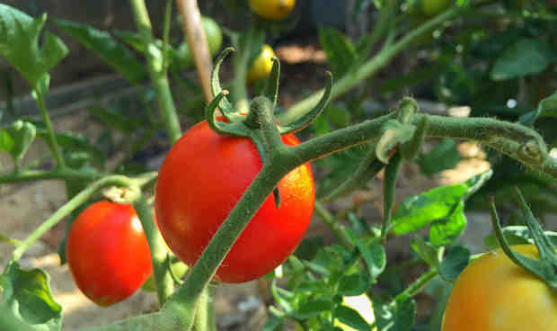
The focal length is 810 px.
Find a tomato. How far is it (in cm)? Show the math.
Location: (217, 192)
Endpoints: (162, 165), (298, 243)
Span in the image = √((298 - 162)² + (243 - 165)²) = 157 px
True span ≈ 4.2 cm
Depth = focal length × true span / span in the image = 810 × 4.2 / 157 = 21.7 cm
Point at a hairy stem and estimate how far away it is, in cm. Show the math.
Location: (365, 68)
Endpoints: (282, 122), (456, 9)
Span in the image = √((456 - 282)² + (122 - 9)²) = 207 px
True span ≈ 10.0 cm
Depth = focal length × true span / span in the image = 810 × 10.0 / 207 = 39.1 cm
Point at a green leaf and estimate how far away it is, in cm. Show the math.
Location: (435, 205)
Endpoints: (392, 227), (492, 173)
Span in the image = √((492 - 392)² + (227 - 173)²) = 114 px
True span ≈ 3.7 cm
Depth = focal length × true span / span in the image = 810 × 3.7 / 114 = 26.3 cm
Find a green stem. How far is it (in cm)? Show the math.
Location: (436, 129)
Endpoints: (292, 147), (542, 139)
Span in the image = √((542 - 292)² + (147 - 139)²) = 250 px
True span ≈ 5.9 cm
Depth = focal length × true span / span in the image = 810 × 5.9 / 250 = 19.1 cm
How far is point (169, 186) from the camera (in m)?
0.219
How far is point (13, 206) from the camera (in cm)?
51.7
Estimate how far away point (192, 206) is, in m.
0.214
